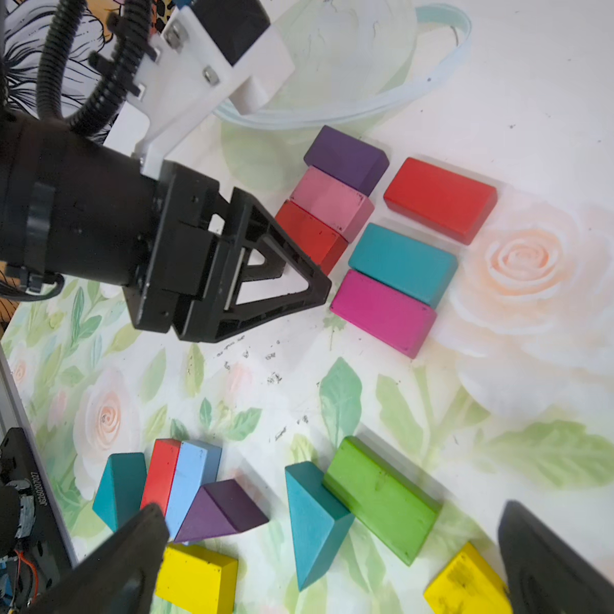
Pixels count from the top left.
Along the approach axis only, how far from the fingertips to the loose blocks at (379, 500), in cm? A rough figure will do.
Roughly 6 centimetres.

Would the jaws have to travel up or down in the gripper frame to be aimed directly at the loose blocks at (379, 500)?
Down.

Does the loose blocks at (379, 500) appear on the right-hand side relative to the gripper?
Yep

